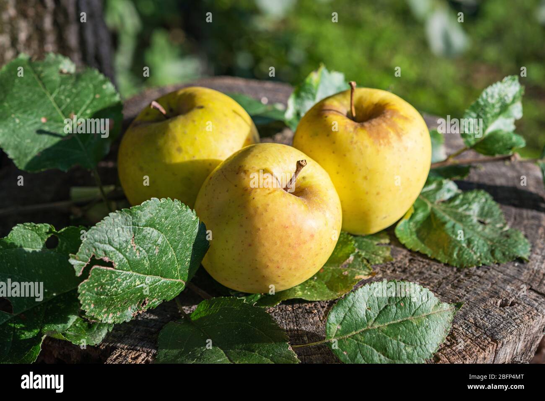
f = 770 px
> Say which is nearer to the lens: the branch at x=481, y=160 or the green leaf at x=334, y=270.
green leaf
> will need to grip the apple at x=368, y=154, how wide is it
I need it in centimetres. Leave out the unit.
7.2
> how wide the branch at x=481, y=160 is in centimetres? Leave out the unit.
0.3
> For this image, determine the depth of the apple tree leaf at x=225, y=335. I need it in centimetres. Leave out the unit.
35.4
